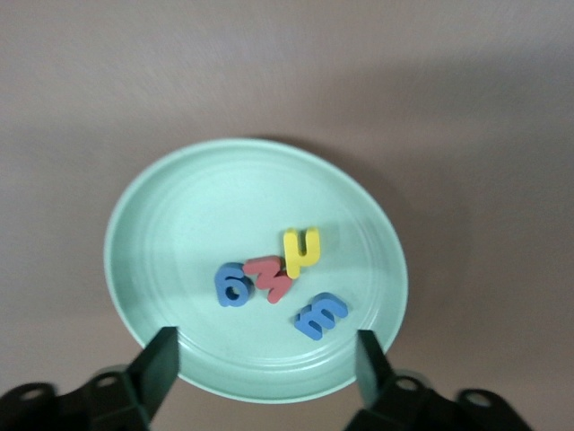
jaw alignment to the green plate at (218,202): left by 3.7 cm; up by 6.7 cm
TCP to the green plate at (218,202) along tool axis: 7.3 cm
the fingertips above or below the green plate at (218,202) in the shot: below
